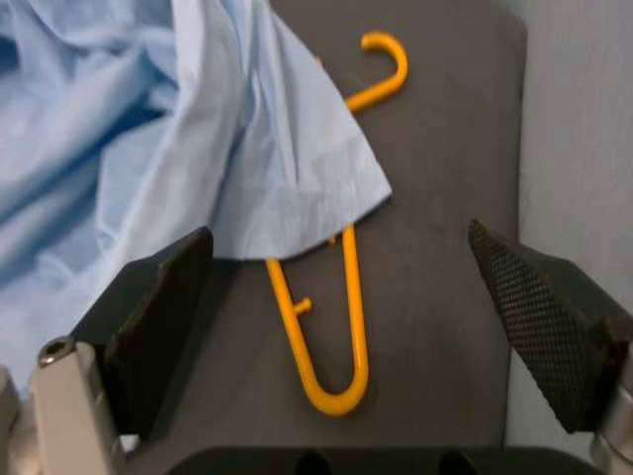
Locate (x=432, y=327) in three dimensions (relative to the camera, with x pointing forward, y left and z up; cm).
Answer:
(26.8, -10.0, -5.5)

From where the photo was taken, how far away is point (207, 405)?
0.807 feet

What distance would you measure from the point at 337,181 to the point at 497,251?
0.642 feet

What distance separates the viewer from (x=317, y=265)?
283mm

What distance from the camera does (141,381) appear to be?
3.09 inches

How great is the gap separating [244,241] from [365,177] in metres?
0.116

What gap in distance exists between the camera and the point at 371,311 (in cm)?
27.0

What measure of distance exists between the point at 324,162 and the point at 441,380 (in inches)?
6.59

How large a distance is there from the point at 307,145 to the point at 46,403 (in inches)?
9.78

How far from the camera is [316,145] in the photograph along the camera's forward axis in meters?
0.289

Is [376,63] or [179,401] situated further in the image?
[376,63]

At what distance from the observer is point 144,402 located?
0.265 feet

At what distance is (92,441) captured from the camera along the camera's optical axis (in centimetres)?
5.6

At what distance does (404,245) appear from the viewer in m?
0.291

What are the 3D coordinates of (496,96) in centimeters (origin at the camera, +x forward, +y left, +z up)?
(35.1, -20.2, 11.9)

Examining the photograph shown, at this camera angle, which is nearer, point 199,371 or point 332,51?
point 199,371

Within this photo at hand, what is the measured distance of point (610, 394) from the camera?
0.069 meters

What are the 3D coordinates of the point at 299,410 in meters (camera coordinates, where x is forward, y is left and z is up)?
(0.245, 0.011, -0.097)

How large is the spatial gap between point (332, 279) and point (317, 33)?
226mm

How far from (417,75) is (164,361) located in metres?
0.347

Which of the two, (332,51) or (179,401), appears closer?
(179,401)
